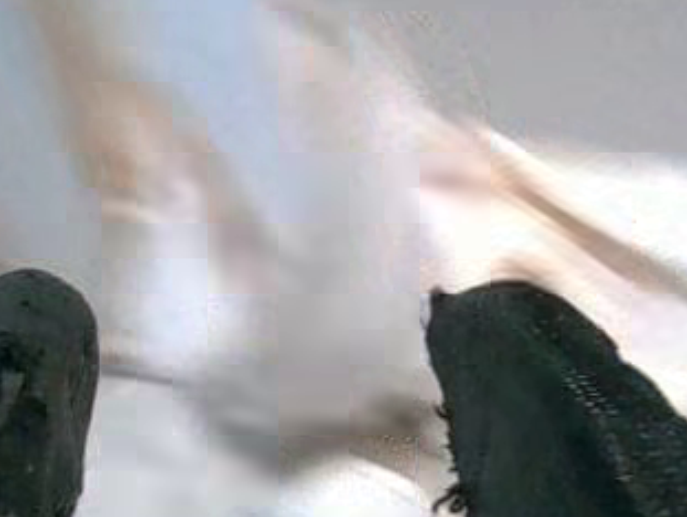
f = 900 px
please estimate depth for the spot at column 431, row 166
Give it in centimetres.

About 29.7 centimetres.

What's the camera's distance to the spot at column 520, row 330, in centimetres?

About 8.8 centimetres.

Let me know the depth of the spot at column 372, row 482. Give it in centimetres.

About 21.3 centimetres.

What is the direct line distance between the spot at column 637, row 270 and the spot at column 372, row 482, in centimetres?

About 9.6 centimetres.

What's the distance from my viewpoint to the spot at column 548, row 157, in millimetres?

About 295 millimetres.

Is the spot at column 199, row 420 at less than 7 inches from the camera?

Nope.

